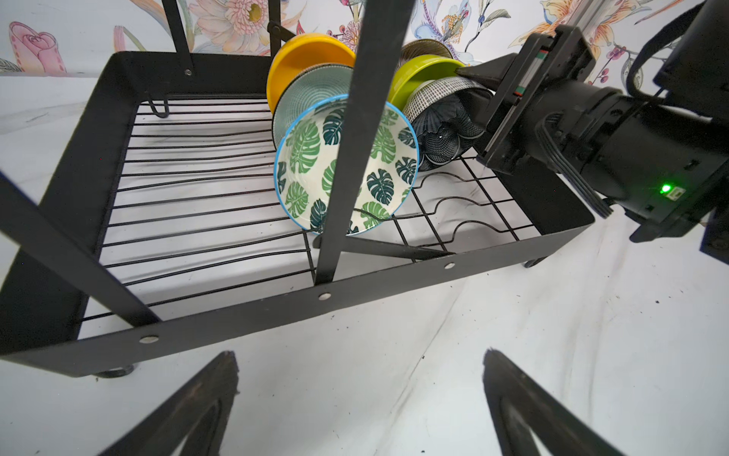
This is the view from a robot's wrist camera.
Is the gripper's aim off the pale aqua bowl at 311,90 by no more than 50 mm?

No

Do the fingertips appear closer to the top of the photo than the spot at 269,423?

Yes

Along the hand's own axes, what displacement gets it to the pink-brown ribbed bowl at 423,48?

Right: 77 mm, then up: 123 mm, then forward: 287 mm

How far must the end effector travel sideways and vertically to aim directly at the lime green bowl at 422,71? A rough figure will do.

Right: 68 mm, then up: 99 mm

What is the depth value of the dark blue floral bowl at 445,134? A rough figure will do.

About 332 mm

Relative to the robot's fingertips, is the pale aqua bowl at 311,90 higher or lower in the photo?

Higher

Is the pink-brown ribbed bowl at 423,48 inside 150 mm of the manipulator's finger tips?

No

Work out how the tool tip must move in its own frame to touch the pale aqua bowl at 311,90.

Left: 39 mm, then up: 83 mm, then forward: 181 mm

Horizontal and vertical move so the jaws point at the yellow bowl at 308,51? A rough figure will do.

Left: 48 mm, then up: 114 mm

